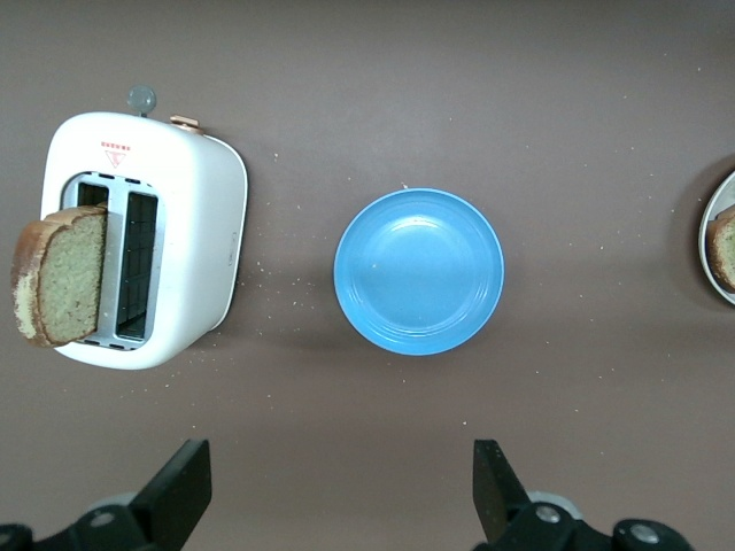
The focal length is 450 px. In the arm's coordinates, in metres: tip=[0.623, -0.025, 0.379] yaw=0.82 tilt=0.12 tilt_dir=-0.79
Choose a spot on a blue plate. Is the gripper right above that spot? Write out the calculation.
Blue plate: pixel (419, 269)
Going straight down, the gripper lands at: (364, 268)
Gap right in the picture ≈ 0.066 m
Gap up in the picture ≈ -0.004 m
Picture right, in the arm's axes = (cos(yaw), sin(yaw)) = (cos(0.82), sin(0.82)) = (0.682, 0.731)
Picture up, in the arm's axes = (-sin(yaw), cos(yaw)) = (-0.731, 0.682)
Move = gap right · picture right + gap up · picture up = 0.066 · (0.682, 0.731) + (-0.004) · (-0.731, 0.682) = (0.048, 0.046) m
Goal = tip + move = (0.623, -0.025) + (0.048, 0.046) = (0.671, 0.021) m
Length of the move = √(0.048² + 0.046²) = 0.066 m
Lined up (within 0.02 m)? 0.066 ≥ 0.02, so no
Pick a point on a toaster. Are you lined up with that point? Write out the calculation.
Toaster: pixel (169, 180)
Going straight down, the gripper lands at: (364, 268)
Gap right in the picture ≈ -0.155 m
Gap up in the picture ≈ 0.103 m
Picture right, in the arm's axes = (cos(yaw), sin(yaw)) = (cos(0.82), sin(0.82)) = (0.682, 0.731)
Picture up, in the arm's axes = (-sin(yaw), cos(yaw)) = (-0.731, 0.682)
Move = gap right · picture right + gap up · picture up = -0.155 · (0.682, 0.731) + 0.103 · (-0.731, 0.682) = (-0.181, -0.043) m
Goal = tip + move = (0.623, -0.025) + (-0.181, -0.043) = (0.442, -0.068) m
Length of the move = √((-0.181)² + (-0.043)²) = 0.186 m
Lined up (within 0.02 m)? 0.186 ≥ 0.02, so no
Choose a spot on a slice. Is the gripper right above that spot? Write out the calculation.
Slice: pixel (60, 249)
Going straight down, the gripper lands at: (364, 268)
Gap right in the picture ≈ -0.217 m
Gap up in the picture ≈ 0.054 m
Picture right, in the arm's axes = (cos(yaw), sin(yaw)) = (cos(0.82), sin(0.82)) = (0.682, 0.731)
Picture up, in the arm's axes = (-sin(yaw), cos(yaw)) = (-0.731, 0.682)
Move = gap right · picture right + gap up · picture up = -0.217 · (0.682, 0.731) + 0.054 · (-0.731, 0.682) = (-0.187, -0.122) m
Goal = tip + move = (0.623, -0.025) + (-0.187, -0.122) = (0.436, -0.147) m
Length of the move = √((-0.187)² + (-0.122)²) = 0.223 m
Lined up (within 0.02 m)? 0.223 ≥ 0.02, so no
